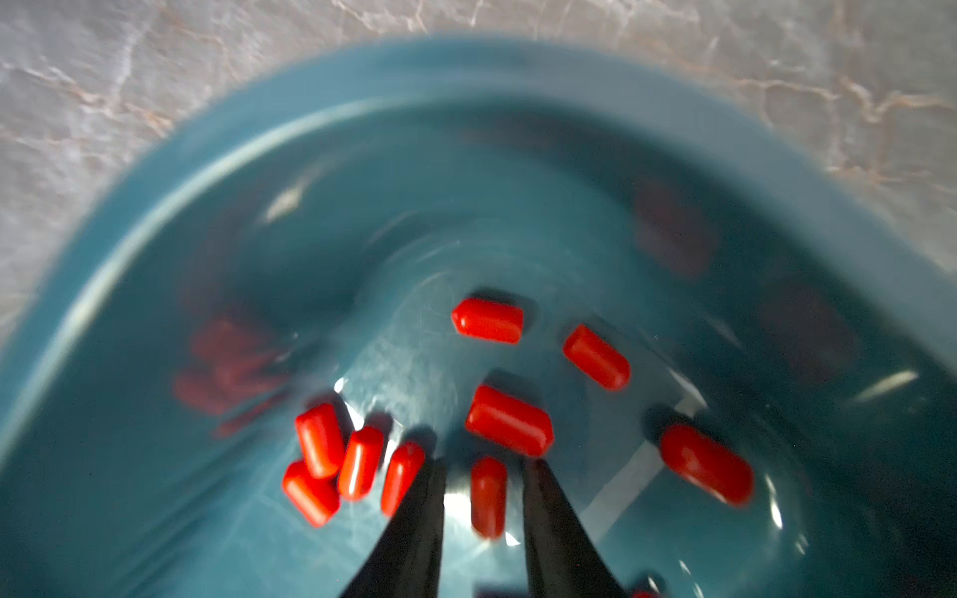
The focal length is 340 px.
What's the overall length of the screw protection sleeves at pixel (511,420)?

0.024 m.

